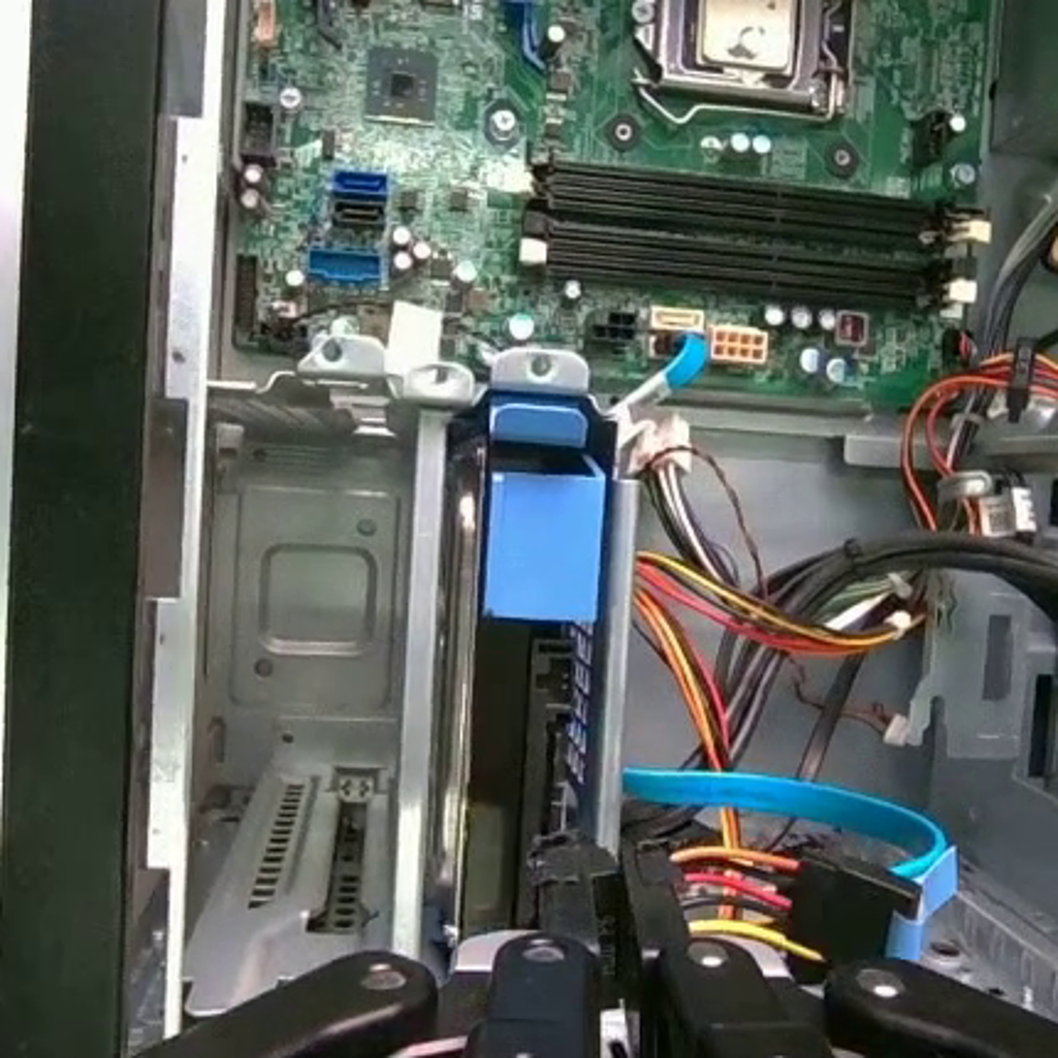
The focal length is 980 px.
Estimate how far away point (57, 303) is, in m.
0.148
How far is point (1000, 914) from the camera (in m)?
0.277
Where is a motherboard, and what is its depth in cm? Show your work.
Position in the image: (611, 139)
Endpoints: (234, 147), (977, 163)
Apparent span = sqrt((977 - 234)**2 + (163 - 147)**2) = 743 px
Real span ~ 24.8 cm
Distance from the camera = focal length * real span / apparent span = 980 * 24.8 / 743 = 32.7 cm
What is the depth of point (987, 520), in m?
0.308
